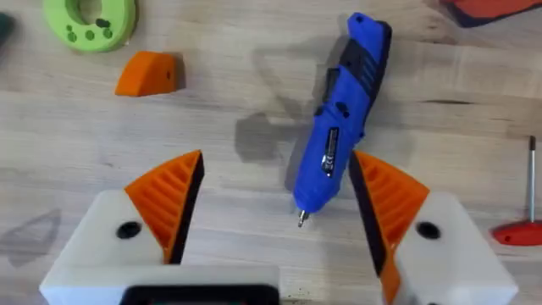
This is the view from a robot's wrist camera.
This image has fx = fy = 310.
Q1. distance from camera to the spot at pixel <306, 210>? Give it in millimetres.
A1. 329 mm.

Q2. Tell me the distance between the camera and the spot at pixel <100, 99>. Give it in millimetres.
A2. 348 mm.

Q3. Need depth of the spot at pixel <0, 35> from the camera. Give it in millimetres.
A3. 329 mm.

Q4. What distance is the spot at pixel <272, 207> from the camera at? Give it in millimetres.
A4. 369 mm.

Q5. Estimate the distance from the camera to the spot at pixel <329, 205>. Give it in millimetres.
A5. 365 mm.

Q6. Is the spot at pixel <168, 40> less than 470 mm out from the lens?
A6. Yes.

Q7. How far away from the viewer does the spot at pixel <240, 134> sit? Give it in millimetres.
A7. 350 mm.

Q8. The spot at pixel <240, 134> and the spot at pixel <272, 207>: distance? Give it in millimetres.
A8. 96 mm.

